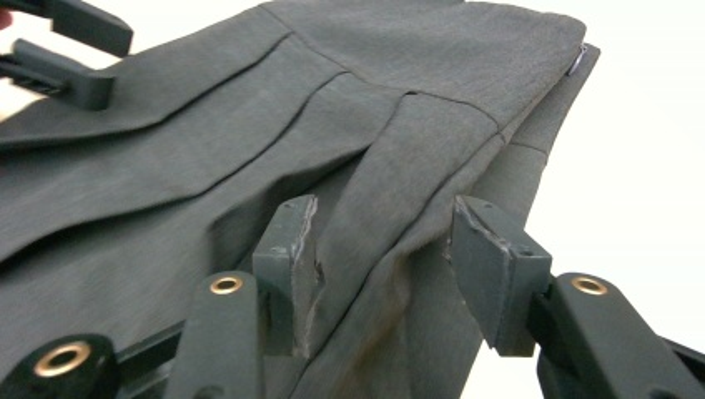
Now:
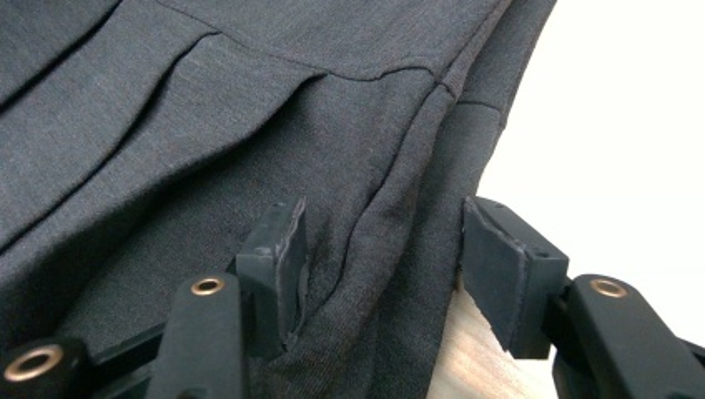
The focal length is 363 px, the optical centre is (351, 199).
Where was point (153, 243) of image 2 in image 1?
hidden
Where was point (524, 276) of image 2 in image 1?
on the gripper
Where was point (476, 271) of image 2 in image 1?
on the gripper
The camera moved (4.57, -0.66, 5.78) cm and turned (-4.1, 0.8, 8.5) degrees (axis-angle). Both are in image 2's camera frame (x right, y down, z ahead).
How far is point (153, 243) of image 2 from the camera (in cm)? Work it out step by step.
In image 1: hidden, so can't triangulate
Depth by eye: about 14.5 cm
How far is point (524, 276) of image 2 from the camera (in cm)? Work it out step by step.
In image 1: it moves with the camera, so can't triangulate
Depth by eye: about 7.2 cm
